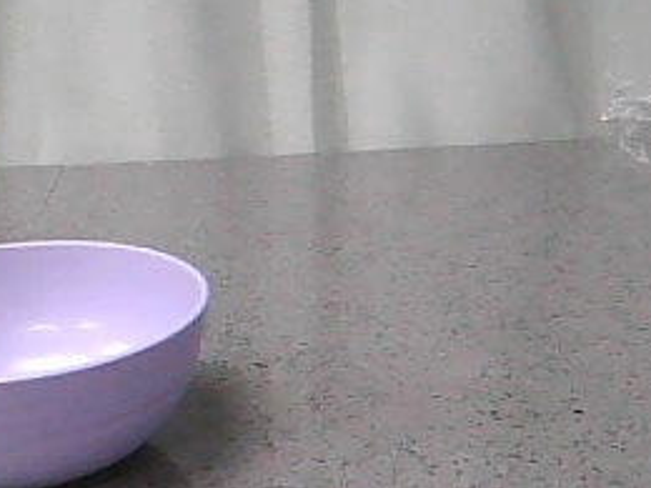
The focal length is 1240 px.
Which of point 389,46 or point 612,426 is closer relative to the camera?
point 612,426

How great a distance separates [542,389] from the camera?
0.480 metres

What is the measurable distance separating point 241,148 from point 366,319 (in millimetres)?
328

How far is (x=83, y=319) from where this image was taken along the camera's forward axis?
470mm

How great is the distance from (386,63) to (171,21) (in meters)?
0.149

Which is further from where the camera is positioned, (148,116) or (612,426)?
(148,116)

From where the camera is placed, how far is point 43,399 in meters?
0.358

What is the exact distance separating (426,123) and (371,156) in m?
0.054

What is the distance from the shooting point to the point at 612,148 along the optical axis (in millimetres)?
834

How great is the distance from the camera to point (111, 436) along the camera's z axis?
381 millimetres

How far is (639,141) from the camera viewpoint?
2.776 feet

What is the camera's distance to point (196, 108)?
84.8 cm

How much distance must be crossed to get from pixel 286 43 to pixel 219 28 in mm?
47

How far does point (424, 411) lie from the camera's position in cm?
46.2

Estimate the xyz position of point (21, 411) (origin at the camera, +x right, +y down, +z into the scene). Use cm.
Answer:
(-8.9, 4.9, 35.7)

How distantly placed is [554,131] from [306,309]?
0.363 m

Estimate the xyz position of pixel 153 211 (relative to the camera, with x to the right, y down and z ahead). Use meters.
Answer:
(-0.101, -0.019, 0.726)

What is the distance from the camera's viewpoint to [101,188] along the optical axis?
778 mm

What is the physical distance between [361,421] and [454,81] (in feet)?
1.473

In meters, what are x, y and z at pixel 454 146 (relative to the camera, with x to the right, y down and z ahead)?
(0.088, -0.067, 0.863)
